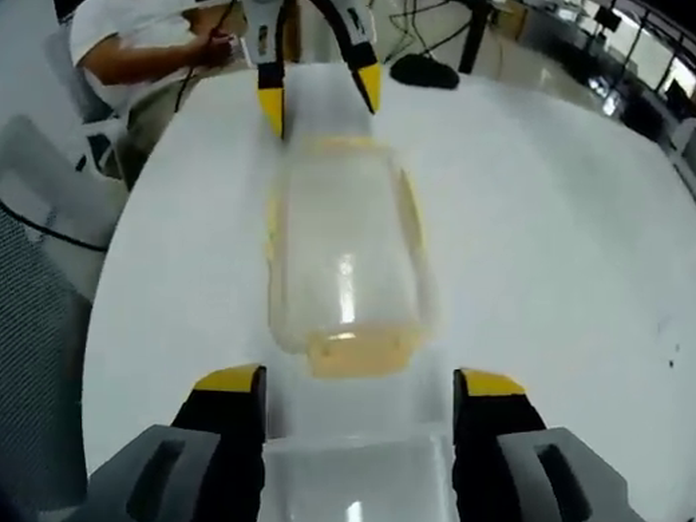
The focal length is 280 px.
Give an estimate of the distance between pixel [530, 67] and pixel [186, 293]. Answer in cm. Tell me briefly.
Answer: Roughly 394.3 cm in a straight line.
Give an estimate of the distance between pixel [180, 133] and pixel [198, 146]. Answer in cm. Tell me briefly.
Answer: Roughly 5.3 cm in a straight line.
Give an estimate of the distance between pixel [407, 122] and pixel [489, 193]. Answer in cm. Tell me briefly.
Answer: Roughly 12.0 cm in a straight line.
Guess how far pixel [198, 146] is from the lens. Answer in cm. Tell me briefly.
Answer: Around 25.9 cm.
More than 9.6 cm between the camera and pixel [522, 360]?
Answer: yes
